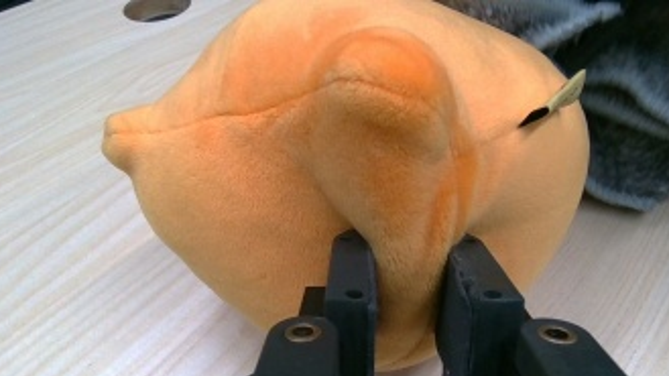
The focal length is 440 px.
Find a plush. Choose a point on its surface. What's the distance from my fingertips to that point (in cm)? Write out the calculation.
Where the fingertips would meet: pixel (403, 273), depth: about 11.4 cm
Plush: pixel (332, 127), depth: about 8.3 cm
Ahead = object depth - fingertip depth = 8.3 - 11.4 = -3.1 cm
Right of the fingertips: about -1.6 cm
Down from the fingertips: about -2.9 cm
Total distance = sqrt(ahead^2 + right^2 + down^2) = sqrt((-3.1)^2 + (-1.6)^2 + (-2.9)^2) = 4.5 cm
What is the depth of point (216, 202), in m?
0.101
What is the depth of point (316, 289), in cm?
9.2
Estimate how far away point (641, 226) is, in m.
0.204
